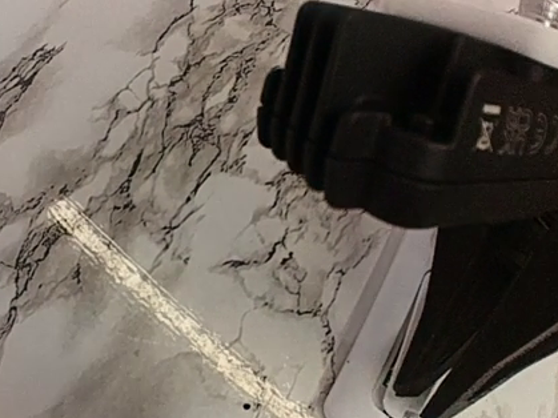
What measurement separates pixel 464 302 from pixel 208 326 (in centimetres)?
9.5

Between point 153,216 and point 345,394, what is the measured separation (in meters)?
0.104

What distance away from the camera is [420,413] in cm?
13.7

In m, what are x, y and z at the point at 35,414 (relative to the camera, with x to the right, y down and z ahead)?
(-0.093, 0.078, 0.141)

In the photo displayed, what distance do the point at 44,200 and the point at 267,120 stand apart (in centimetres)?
13.7

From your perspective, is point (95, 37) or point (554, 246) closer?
point (554, 246)

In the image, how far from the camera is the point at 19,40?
19.0 centimetres

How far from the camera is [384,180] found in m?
0.051

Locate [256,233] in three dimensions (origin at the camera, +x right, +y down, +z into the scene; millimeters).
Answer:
(-9, 10, 185)

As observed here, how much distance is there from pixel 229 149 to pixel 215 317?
72mm

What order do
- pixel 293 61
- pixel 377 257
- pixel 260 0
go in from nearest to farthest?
1. pixel 293 61
2. pixel 377 257
3. pixel 260 0

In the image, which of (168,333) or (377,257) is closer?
(168,333)

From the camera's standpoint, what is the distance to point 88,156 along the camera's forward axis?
17.9 centimetres

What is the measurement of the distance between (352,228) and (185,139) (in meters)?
0.082

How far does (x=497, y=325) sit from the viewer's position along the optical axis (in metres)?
0.112

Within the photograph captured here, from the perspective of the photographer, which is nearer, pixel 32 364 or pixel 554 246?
pixel 554 246

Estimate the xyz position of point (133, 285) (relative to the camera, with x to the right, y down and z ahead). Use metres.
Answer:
(-0.056, 0.029, 0.167)

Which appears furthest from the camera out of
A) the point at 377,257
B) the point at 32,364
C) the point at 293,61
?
the point at 377,257

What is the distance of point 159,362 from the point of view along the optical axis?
0.523 feet

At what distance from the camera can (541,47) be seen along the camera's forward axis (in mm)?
45

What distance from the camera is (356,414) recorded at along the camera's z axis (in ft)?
0.506

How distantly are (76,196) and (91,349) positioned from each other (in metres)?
0.063

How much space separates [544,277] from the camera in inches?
3.96
